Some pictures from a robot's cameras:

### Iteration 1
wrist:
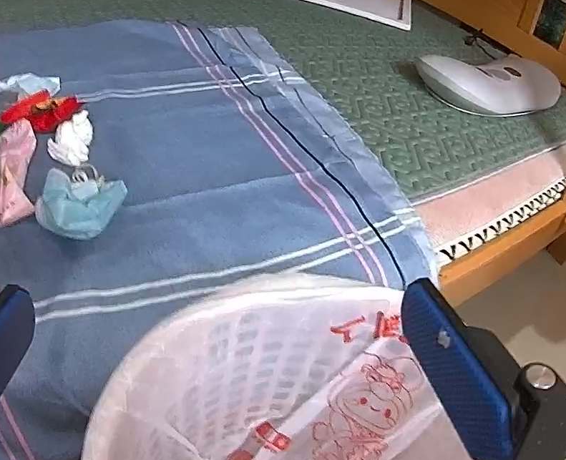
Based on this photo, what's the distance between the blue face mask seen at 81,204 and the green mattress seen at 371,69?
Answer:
0.604m
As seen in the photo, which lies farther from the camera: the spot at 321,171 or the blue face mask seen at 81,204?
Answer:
the spot at 321,171

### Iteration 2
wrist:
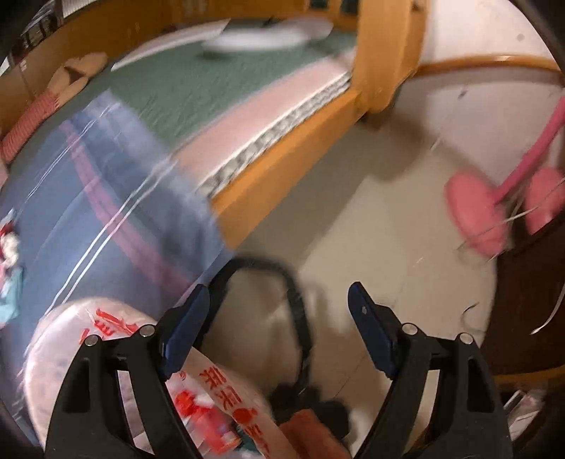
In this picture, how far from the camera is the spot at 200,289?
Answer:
0.100m
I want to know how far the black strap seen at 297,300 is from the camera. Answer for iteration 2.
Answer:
0.289m
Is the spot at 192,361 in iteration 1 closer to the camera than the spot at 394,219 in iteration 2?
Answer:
yes

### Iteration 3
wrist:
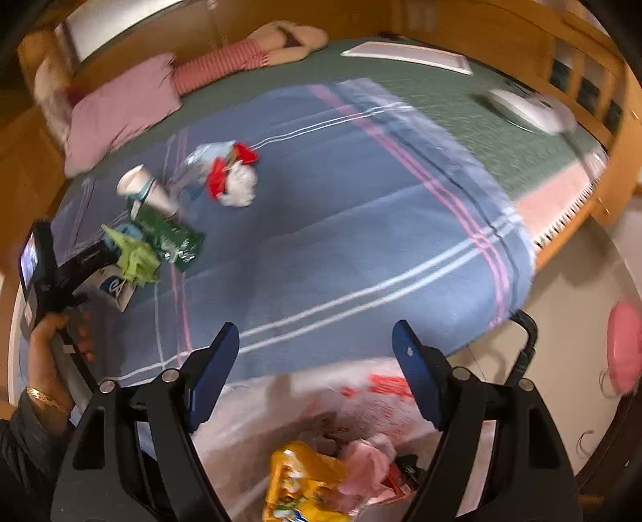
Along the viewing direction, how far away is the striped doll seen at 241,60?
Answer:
0.728m
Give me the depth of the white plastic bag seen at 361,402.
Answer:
0.153m
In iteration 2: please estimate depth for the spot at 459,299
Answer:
0.475m
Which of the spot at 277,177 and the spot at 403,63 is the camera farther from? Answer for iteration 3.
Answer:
the spot at 403,63
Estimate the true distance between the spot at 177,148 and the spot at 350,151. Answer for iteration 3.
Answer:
0.391m
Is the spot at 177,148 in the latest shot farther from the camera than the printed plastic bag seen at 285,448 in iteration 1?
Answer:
yes
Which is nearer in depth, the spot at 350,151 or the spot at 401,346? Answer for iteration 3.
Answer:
the spot at 401,346
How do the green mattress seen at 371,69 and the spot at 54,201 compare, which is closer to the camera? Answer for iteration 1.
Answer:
the spot at 54,201
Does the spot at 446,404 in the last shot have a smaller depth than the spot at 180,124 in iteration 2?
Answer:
yes
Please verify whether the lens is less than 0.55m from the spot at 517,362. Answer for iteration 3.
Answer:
yes
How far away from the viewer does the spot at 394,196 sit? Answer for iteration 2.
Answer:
0.648m
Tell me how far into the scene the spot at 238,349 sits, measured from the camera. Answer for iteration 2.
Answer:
0.446m
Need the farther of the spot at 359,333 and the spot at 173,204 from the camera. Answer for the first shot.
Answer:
the spot at 173,204
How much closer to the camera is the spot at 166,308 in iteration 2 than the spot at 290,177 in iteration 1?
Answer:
0.268m
